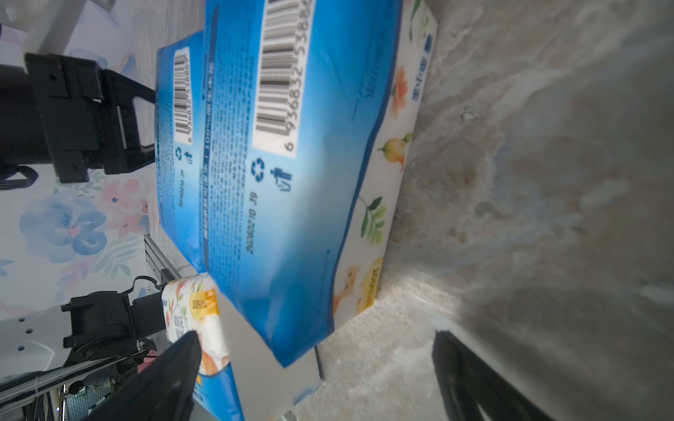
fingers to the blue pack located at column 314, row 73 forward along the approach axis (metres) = 0.020
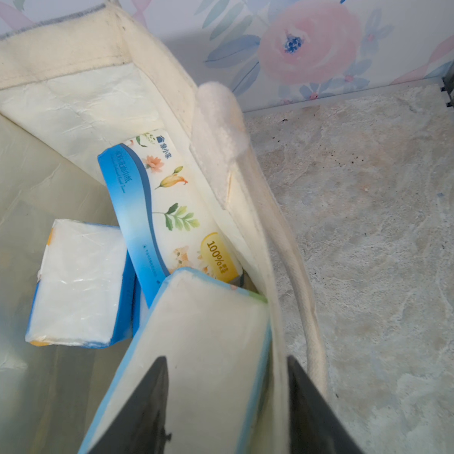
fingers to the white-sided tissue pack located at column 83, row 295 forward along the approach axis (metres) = 0.098
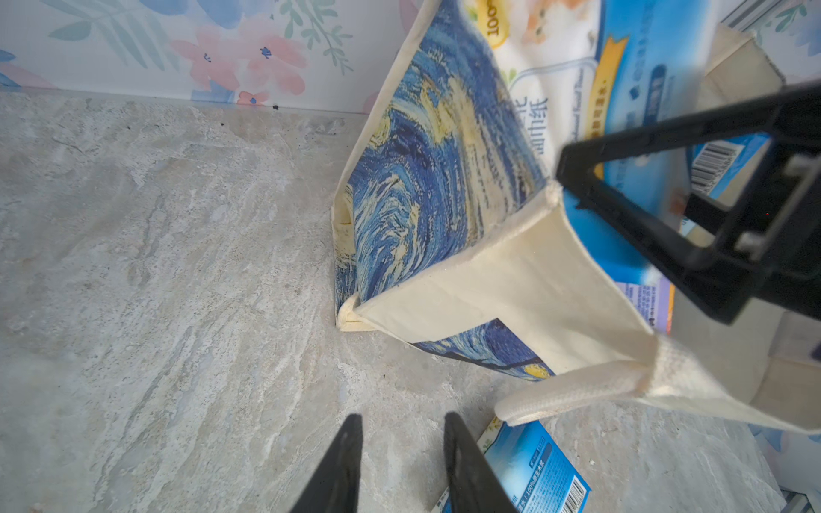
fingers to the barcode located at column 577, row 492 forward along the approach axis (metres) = 0.093
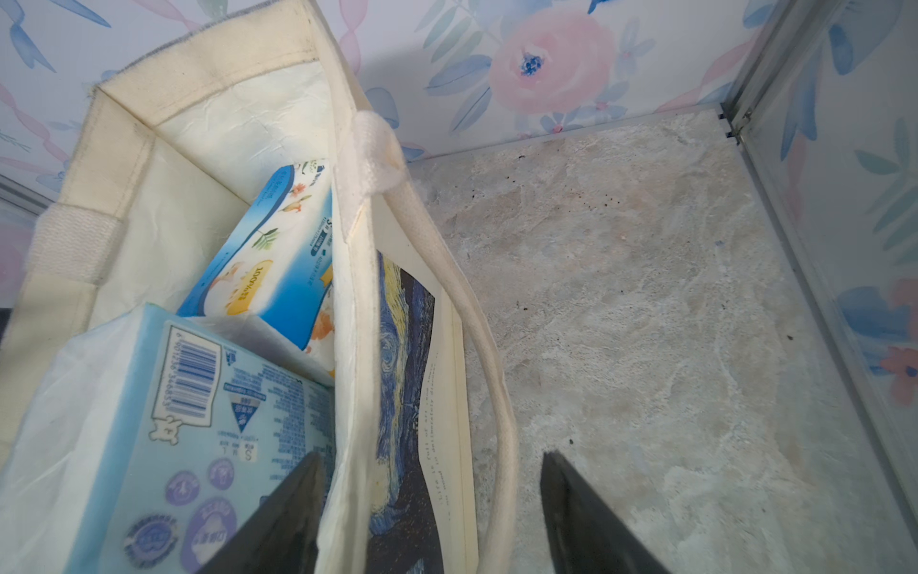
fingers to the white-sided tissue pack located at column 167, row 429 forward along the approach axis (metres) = 0.024
